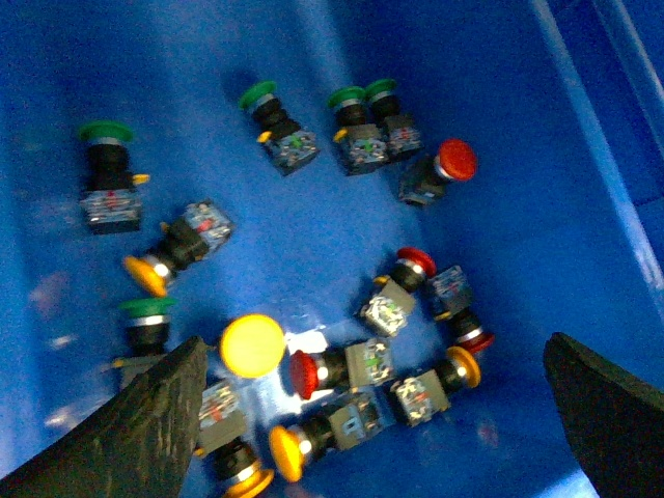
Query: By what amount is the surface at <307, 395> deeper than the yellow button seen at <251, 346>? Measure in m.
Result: 0.049 m.
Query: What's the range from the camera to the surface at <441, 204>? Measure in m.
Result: 0.402 m.
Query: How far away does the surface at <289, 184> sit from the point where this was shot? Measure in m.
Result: 0.380 m.
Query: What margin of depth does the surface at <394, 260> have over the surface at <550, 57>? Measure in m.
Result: 0.112 m.
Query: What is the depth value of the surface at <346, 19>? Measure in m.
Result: 0.431 m.
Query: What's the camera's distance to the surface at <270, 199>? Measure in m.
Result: 0.369 m.
